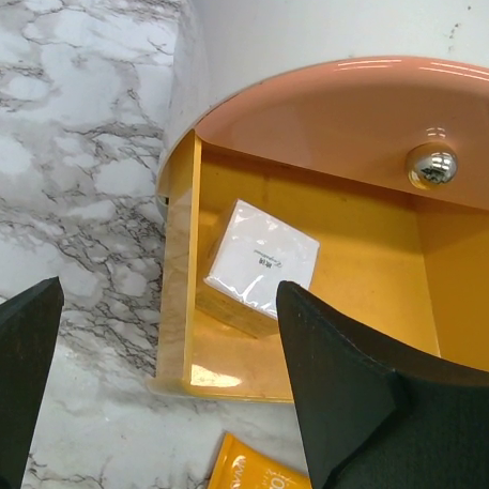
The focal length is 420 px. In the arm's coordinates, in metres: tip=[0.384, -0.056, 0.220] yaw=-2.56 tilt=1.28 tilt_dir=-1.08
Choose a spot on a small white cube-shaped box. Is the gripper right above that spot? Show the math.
Small white cube-shaped box: at (263, 253)
Where the gripper would land: (102, 355)
Error right in the image ≈ 0.067 m
Error up in the image ≈ 0.041 m
Image right, in the arm's axes = (cos(yaw), sin(yaw)) = (cos(-2.56), sin(-2.56)) = (-0.836, -0.549)
Image up, in the arm's axes = (-sin(yaw), cos(yaw)) = (0.549, -0.836)
Move = error right × image right + error up × image up = 0.067 × (-0.836, -0.549) + 0.041 × (0.549, -0.836) = (-0.034, -0.071) m
Goal = tip + move = (0.384, -0.056) + (-0.034, -0.071) = (0.350, -0.127) m
Length of the move = √((-0.034)² + (-0.071)²) = 0.079 m
Lined up (within 0.02 m)? 0.079 ≥ 0.02, so no
